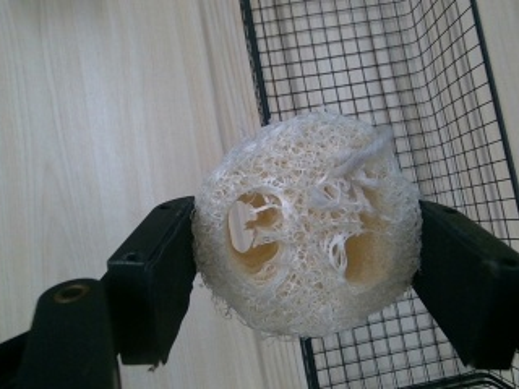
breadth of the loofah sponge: 59 millimetres
